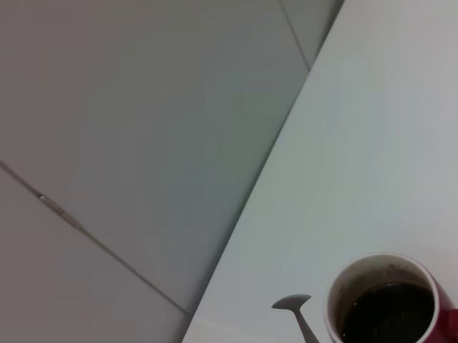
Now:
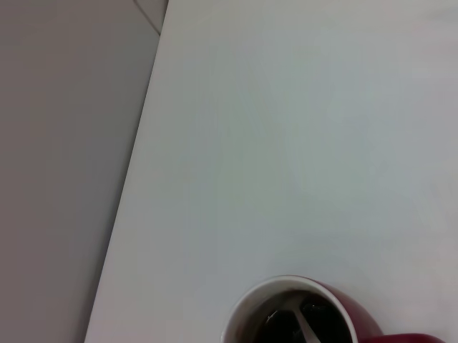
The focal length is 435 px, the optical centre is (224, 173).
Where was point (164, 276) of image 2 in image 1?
[280, 256]
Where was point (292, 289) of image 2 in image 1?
[393, 268]
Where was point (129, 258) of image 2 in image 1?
[252, 237]
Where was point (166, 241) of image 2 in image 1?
[286, 230]
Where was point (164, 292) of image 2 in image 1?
[278, 268]
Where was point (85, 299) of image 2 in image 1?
[213, 260]
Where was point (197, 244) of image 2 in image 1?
[312, 236]
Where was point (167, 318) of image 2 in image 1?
[277, 287]
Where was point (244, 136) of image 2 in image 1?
[369, 159]
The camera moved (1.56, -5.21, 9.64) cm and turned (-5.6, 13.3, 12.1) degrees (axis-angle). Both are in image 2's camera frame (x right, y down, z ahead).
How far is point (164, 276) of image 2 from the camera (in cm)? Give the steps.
Same point in image 1: (280, 256)
Lens distortion: small
Corrected for the turn = (280, 256) rotated by (5.6, -13.3, -12.1) degrees = (191, 210)
Shift in y = 210 - 276 = -66 px
Pixels from centre = 210 - 173 = 37 px
Depth = (focal length * move down - pixels from centre * move ahead) / shift = (435 * (-5.21) - 37 * 9.64) / (-66) = (-2266.35 - 356.68) / (-66) = -2623.03 / (-66) = 39.7 cm
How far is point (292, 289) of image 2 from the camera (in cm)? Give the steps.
Same point in image 1: (393, 268)
Lens distortion: small
Corrected for the turn = (393, 268) rotated by (5.6, -13.3, -12.1) degrees = (294, 196)
Shift in y = 196 - 289 = -93 px
Pixels from centre = 196 - 173 = 23 px
Depth = (focal length * move down - pixels from centre * move ahead) / shift = (435 * (-5.21) - 23 * 9.64) / (-93) = (-2266.35 - 221.72) / (-93) = -2488.07 / (-93) = 26.8 cm
